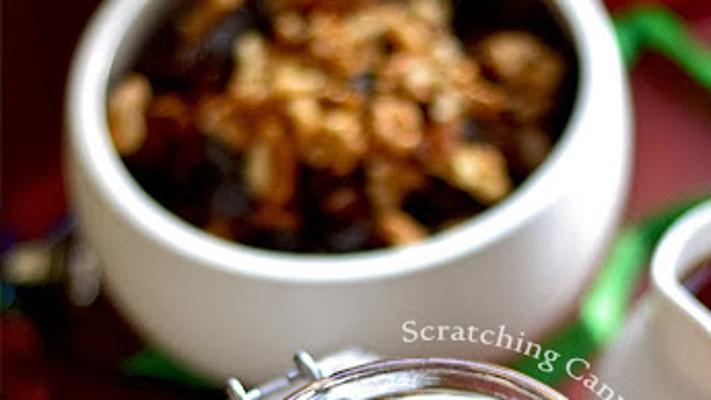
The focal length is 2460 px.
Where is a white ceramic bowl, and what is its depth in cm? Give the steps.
Position in the image: (380, 283)
Edge pixels: (104, 267), (611, 40)
Size in the image = √((611 - 104)² + (267 - 40)²) = 555 px
True size ≈ 14.5 cm
Distance = focal length × true size / size in the image = 2460 × 14.5 / 555 = 64.3 cm
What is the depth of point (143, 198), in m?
0.636
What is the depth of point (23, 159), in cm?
75.5
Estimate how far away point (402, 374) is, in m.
0.568
